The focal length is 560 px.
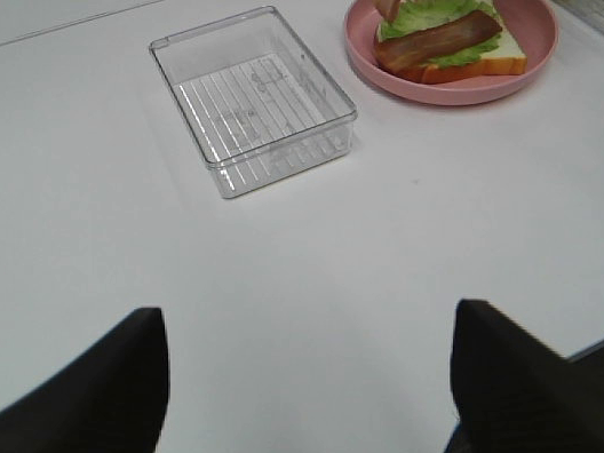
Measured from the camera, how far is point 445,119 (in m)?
0.52

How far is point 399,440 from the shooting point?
349 millimetres

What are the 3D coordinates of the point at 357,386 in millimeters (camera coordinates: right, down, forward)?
(36, 102, 371)

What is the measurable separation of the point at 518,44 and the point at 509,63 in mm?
54

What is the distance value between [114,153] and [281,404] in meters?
0.28

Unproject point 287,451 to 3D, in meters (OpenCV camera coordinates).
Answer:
(-0.009, 0.134, 0.349)

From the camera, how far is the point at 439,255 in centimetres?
42.8

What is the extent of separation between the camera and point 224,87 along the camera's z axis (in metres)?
0.57

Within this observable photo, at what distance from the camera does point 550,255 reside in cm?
42.1

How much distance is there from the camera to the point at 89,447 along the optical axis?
0.272 feet

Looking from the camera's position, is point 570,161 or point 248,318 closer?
point 248,318

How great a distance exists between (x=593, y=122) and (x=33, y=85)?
1.805ft

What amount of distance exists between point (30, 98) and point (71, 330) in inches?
11.23

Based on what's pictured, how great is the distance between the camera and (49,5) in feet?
2.25

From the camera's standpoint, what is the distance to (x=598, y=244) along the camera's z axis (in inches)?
16.71

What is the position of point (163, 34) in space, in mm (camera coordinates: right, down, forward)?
(-158, -217, 633)

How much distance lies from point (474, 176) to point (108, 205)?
31.0cm

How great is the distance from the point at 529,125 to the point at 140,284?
1.185ft

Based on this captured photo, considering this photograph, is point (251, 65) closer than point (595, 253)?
No

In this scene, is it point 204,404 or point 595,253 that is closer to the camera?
point 204,404

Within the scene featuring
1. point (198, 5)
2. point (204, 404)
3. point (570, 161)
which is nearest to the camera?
point (204, 404)

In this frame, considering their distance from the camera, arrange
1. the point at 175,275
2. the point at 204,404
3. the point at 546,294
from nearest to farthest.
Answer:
the point at 204,404 → the point at 546,294 → the point at 175,275

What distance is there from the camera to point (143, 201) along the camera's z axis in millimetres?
481
